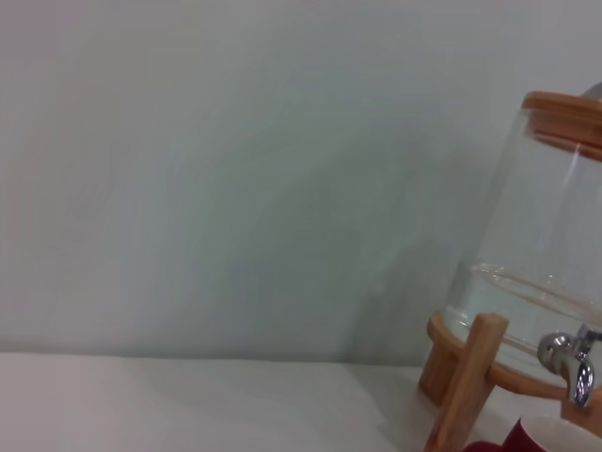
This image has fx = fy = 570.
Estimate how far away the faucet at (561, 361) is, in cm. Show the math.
Physical size ≈ 4.3 cm
Edge pixels: (538, 358), (593, 367)
Size in the image = √((593 - 538)² + (367 - 358)²) = 56 px
Depth = focal length · physical size / size in the image = 570 · 4.3 / 56 = 43.8 cm
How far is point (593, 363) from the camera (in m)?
0.43
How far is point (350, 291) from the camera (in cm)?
61.1
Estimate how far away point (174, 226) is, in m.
0.49
